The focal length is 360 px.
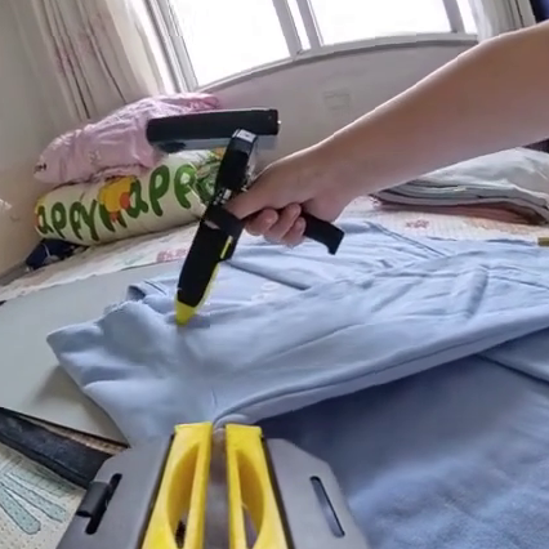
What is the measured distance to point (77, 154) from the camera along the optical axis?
1596 mm

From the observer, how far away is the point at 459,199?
0.83 m

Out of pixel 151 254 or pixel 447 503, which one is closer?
pixel 447 503

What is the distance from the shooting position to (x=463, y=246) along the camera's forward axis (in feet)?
1.85

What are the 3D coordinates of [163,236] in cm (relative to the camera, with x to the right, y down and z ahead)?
(-41.0, -15.8, 136.1)

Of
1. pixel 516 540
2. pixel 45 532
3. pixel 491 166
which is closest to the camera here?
pixel 516 540

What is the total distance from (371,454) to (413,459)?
29 mm

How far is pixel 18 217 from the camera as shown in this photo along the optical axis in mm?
1912

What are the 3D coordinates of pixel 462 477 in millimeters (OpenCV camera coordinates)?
(126, 115, 190)

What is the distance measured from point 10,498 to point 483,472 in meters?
0.42

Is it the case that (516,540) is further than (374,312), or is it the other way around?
(374,312)

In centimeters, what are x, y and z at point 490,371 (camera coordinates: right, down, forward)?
(19.0, 6.8, 28.2)

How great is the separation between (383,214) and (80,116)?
6.660 ft

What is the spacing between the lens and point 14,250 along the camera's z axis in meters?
1.86

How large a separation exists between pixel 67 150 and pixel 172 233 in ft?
2.69

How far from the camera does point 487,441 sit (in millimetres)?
214

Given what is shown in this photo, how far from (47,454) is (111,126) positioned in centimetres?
157.3

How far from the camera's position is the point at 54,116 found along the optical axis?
2.10m

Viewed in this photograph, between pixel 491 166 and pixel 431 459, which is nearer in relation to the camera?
pixel 431 459

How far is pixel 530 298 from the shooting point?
0.37 m

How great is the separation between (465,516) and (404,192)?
2.752ft

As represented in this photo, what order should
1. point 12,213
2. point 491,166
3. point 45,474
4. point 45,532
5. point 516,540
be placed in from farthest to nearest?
point 12,213, point 491,166, point 45,474, point 45,532, point 516,540

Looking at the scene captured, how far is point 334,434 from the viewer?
0.803 feet
